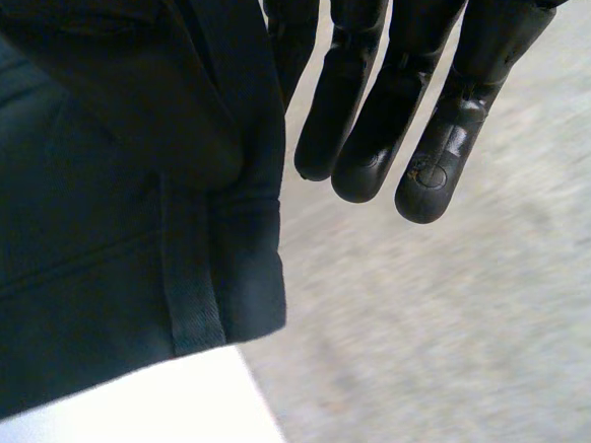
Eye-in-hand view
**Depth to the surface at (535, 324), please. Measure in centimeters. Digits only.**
60.7

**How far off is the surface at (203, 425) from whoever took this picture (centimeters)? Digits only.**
57.2

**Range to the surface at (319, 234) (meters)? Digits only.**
0.712

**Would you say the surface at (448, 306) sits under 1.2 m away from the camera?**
yes

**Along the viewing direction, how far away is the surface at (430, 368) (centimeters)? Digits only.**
65.3

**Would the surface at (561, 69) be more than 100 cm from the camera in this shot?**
no

